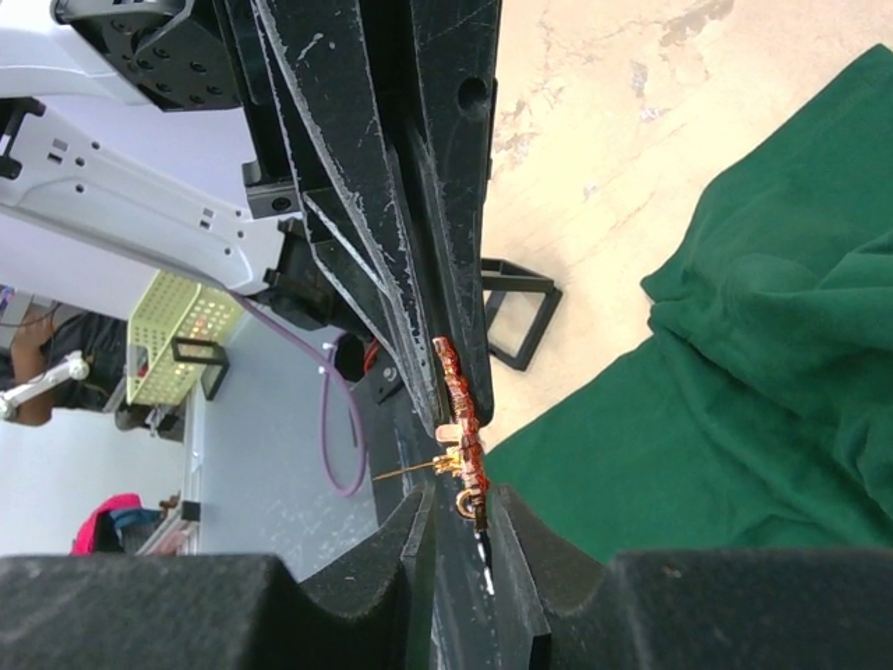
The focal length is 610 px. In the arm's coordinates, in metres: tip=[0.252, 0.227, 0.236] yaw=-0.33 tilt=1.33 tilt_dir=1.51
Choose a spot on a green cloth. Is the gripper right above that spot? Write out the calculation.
Green cloth: at (800, 356)
Spot straight below the gripper: (811, 566)
Error right in the picture ≈ 0.043 m
Error up in the picture ≈ 0.066 m
Picture right, in the arm's axes = (cos(yaw), sin(yaw)) = (cos(-0.33), sin(-0.33)) = (0.946, -0.324)
Picture up, in the arm's axes = (-sin(yaw), cos(yaw)) = (0.324, 0.946)
Move = error right × picture right + error up × picture up = 0.043 × (0.946, -0.324) + 0.066 × (0.324, 0.946) = (0.062, 0.049) m
Target = tip + move = (0.252, 0.227) + (0.062, 0.049) = (0.314, 0.276) m
Length of the move = √(0.062² + 0.049²) = 0.079 m
Lined up (within 0.02 m)? 0.079 ≥ 0.02, so no
